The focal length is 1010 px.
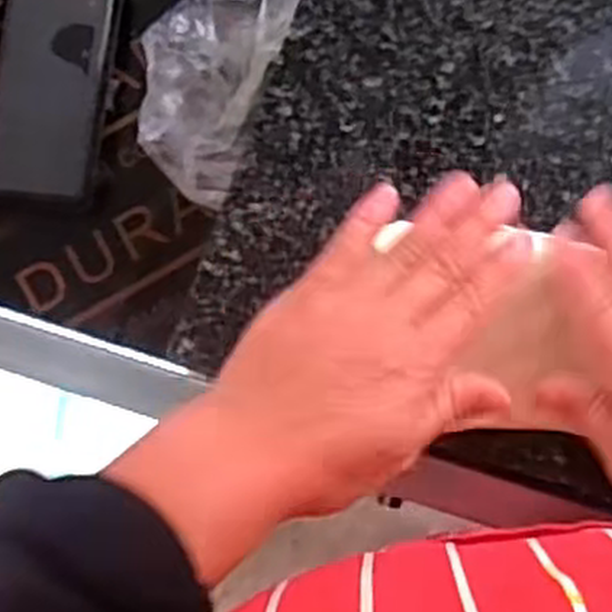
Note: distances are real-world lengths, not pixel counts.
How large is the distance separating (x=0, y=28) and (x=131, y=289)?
21.4 centimetres

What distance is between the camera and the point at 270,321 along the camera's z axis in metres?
0.433

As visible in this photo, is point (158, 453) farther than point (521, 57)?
No

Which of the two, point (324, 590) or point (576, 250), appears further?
point (576, 250)

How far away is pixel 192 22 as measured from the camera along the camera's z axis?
2.309 feet

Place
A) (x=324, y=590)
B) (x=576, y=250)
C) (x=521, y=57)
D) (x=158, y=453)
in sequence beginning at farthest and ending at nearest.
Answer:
(x=521, y=57)
(x=576, y=250)
(x=158, y=453)
(x=324, y=590)

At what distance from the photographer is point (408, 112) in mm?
511

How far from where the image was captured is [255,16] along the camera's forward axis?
0.706 m

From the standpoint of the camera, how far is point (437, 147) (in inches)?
19.95

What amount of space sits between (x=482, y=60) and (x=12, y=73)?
1.239ft

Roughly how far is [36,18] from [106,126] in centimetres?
9.0

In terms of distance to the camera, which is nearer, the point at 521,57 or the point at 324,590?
the point at 324,590

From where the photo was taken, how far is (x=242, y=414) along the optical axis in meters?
0.404

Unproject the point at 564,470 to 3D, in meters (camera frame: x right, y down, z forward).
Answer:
(0.127, 0.081, 0.483)

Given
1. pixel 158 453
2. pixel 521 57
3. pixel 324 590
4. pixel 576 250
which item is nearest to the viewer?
pixel 324 590

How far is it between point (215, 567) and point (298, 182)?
214 millimetres

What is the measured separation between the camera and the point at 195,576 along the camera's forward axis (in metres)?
0.361

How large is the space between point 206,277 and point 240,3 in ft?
0.915

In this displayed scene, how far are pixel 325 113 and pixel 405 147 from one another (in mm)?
44

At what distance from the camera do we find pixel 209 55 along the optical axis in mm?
703

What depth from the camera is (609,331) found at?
41.7 centimetres

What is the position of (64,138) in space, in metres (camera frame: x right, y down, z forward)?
(-0.162, -0.115, 0.720)

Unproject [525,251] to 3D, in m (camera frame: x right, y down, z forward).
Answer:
(0.099, -0.025, 0.447)
